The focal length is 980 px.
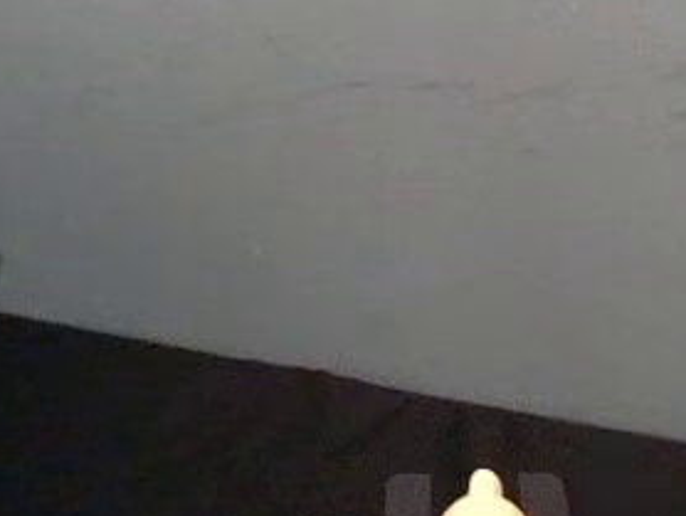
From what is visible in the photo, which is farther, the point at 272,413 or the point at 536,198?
the point at 272,413

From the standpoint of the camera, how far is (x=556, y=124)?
1.473ft

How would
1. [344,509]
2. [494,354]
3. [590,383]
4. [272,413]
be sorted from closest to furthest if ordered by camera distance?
[344,509] < [590,383] < [494,354] < [272,413]

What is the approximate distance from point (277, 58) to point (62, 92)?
0.210 metres

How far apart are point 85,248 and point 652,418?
0.439 metres

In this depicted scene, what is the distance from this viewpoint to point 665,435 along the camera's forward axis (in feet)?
1.559

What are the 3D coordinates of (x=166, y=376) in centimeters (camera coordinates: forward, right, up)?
(64.4, -11.2, -7.5)

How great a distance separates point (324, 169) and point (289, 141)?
2.8 cm

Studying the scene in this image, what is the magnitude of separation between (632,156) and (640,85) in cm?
3.4

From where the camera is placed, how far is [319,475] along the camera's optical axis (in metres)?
0.490

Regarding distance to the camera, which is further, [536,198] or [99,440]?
[99,440]

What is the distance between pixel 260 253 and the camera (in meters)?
0.613

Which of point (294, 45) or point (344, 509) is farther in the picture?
point (294, 45)

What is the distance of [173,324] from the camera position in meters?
0.701

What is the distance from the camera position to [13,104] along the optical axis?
72.8 centimetres

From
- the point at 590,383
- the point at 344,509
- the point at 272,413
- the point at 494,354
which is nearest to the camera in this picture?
the point at 344,509

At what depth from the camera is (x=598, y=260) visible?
18.15 inches

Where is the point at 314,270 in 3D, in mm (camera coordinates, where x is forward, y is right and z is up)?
(588, -16, -7)

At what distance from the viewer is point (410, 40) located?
484 mm

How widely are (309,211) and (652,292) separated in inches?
8.31

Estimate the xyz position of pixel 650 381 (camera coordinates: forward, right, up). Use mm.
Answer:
(467, 150, -60)

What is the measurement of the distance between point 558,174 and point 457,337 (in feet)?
0.398

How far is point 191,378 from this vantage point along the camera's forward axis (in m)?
0.632
